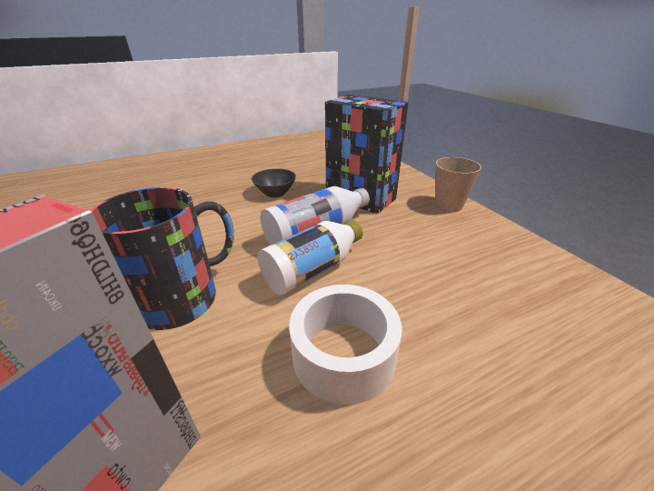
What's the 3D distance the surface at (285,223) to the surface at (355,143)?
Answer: 186 millimetres
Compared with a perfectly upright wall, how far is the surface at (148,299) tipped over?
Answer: 1°
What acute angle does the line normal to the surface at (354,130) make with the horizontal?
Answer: 0°
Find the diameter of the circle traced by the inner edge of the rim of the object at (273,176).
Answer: 77 millimetres
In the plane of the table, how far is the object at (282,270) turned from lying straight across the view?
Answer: 41°
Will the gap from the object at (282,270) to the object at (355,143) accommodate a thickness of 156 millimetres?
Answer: no
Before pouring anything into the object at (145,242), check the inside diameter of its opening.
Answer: 88 millimetres
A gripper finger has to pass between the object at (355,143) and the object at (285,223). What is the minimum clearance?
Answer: 9 millimetres
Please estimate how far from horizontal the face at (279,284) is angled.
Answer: 90°
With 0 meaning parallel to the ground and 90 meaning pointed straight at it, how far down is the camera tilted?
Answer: 35°
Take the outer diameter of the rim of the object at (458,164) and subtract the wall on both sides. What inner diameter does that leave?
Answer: 68 millimetres
